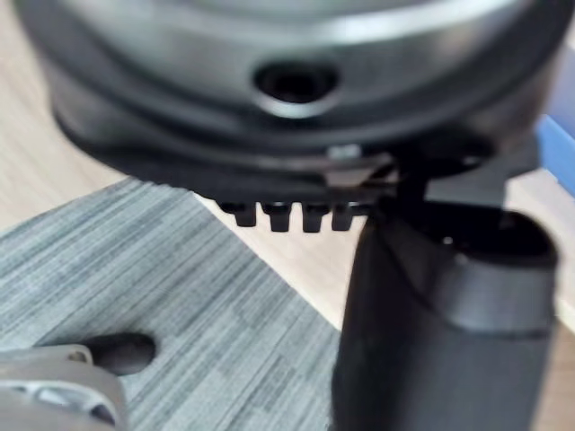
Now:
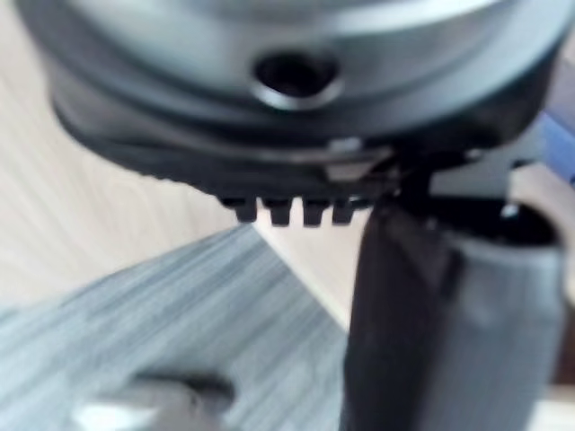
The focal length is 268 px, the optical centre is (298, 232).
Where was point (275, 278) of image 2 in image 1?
[197, 225]
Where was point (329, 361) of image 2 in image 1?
[258, 305]
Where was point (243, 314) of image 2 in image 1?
[162, 266]
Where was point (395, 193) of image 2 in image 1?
on the gripper
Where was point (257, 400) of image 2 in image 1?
[181, 348]
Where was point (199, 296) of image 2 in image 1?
[110, 251]
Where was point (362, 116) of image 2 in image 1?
moved
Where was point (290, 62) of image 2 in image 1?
moved
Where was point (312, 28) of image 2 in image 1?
moved
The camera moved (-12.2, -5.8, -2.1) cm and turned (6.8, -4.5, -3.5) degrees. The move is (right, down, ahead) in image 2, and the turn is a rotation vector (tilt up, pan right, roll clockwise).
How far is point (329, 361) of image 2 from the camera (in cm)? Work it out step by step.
Match in image 1: (258, 305)
Lens distortion: small
Corrected for the turn = (258, 305) rotated by (-6.8, 4.5, 3.5) degrees = (273, 338)
Parallax in x = 273 - 329 = -56 px
Pixels from centre = 273 - 298 = -25 px
Depth = (focal length * move right - pixels from centre * move ahead) / parallax = (268 * (-12.2) - (-25) * (-2.1)) / (-56) = (-3269.6 - 52.5) / (-56) = -3322.1 / (-56) = 59.3 cm
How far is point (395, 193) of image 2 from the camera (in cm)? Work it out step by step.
Match in image 1: it moves with the camera, so can't triangulate
Depth ≈ 5.9 cm
